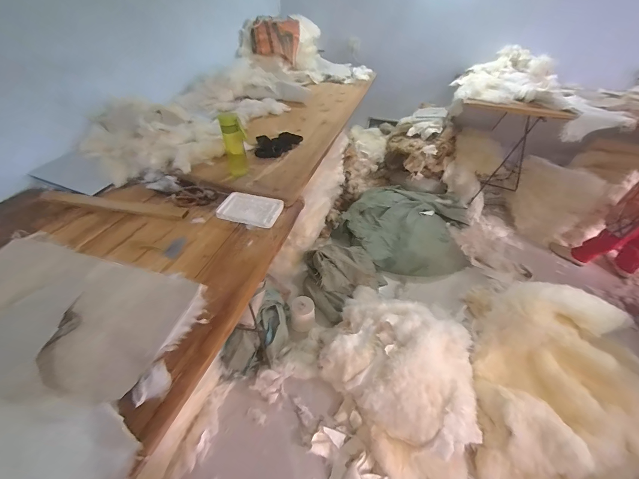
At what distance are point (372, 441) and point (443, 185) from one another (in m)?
2.027

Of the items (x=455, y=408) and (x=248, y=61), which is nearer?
(x=455, y=408)

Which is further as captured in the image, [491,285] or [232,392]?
[491,285]

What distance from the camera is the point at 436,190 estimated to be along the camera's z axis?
2.456 meters

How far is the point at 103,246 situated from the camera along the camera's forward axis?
2.495 feet

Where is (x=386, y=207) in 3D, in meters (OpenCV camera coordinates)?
(0.499, -0.239, 2.073)

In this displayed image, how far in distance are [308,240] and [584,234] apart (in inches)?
84.63

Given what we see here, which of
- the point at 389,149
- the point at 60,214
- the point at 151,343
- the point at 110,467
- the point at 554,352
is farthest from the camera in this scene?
the point at 389,149

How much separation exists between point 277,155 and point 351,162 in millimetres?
1223

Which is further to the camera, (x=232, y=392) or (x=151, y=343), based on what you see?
(x=232, y=392)

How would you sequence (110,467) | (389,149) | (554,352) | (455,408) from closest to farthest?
(110,467), (455,408), (554,352), (389,149)

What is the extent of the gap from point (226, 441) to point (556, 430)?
1.249m

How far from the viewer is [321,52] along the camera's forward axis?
233.6 centimetres

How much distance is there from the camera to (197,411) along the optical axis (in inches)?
46.21

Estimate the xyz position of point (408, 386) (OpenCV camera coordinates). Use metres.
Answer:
(0.343, 0.569, 1.075)

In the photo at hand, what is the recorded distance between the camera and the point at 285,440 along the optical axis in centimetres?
117.3

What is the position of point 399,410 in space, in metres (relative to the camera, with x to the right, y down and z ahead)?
(0.310, 0.665, 1.077)

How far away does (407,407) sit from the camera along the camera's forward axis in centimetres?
106.2

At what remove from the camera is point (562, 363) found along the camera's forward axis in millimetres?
1237

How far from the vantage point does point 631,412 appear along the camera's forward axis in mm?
1133

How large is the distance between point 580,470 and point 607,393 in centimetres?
41.0

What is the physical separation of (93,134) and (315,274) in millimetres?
1201

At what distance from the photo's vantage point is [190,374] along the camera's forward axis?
20.74 inches
